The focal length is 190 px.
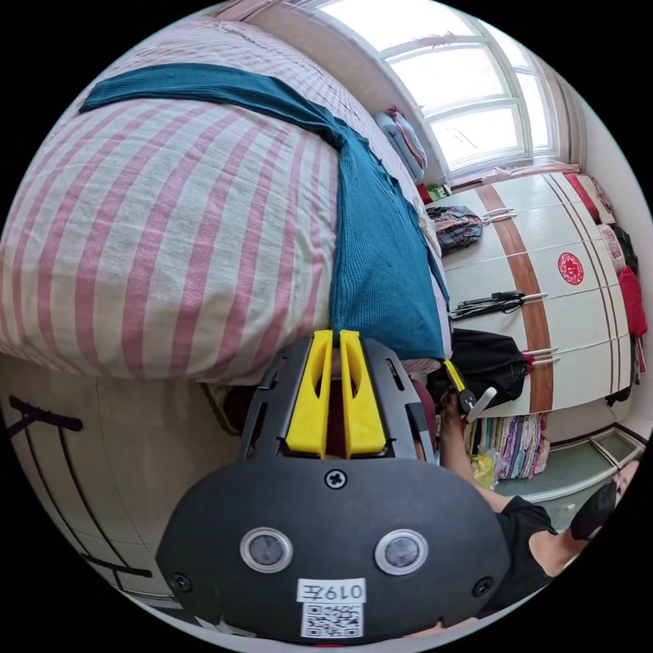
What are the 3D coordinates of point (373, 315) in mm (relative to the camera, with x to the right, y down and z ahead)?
(73, -24, 312)

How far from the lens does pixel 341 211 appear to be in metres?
0.30

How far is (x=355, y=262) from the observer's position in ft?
0.97

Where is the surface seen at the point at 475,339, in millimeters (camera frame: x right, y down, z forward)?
(1540, 93, 1669)

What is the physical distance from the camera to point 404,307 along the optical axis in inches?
16.83

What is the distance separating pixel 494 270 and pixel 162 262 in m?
2.72

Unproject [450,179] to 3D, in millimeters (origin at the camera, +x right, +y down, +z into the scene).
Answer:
(2010, -2476, 2178)

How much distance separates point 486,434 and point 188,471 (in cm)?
292.7

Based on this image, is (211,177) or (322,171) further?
(322,171)

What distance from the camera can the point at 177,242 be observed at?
0.382 feet

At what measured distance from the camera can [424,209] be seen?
1.26m

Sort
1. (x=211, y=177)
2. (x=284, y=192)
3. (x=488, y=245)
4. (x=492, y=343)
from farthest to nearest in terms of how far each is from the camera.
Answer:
1. (x=488, y=245)
2. (x=492, y=343)
3. (x=284, y=192)
4. (x=211, y=177)

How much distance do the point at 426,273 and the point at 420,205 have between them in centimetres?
85.0

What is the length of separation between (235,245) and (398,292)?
36.2cm

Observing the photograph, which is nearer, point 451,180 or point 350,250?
point 350,250

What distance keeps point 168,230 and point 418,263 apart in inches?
31.22

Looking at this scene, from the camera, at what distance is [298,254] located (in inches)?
8.59

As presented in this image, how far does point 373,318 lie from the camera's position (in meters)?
0.31

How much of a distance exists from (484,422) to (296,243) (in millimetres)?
2805

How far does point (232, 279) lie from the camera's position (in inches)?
6.20

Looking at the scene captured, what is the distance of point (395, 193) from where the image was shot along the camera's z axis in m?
0.71

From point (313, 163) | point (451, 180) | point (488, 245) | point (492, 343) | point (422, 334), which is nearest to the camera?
point (313, 163)

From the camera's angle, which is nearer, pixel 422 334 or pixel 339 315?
pixel 339 315
